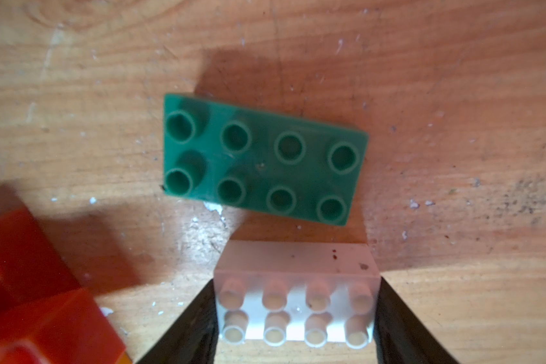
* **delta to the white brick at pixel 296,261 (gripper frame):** 0.1 inches to the left; 0.6 inches up; 0.0 inches forward
